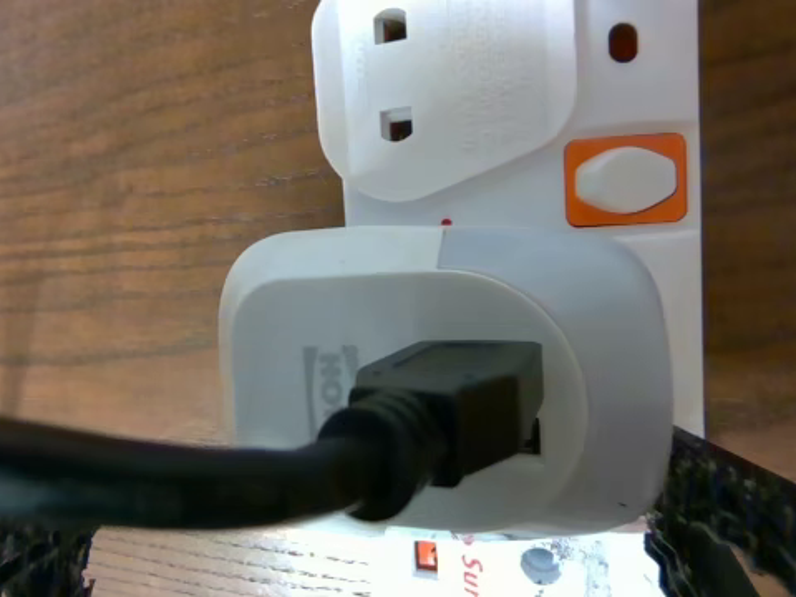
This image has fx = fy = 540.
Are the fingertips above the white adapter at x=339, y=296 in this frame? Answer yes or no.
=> no
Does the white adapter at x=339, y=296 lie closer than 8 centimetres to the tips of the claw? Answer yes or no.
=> yes
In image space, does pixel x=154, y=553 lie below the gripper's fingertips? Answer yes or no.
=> yes
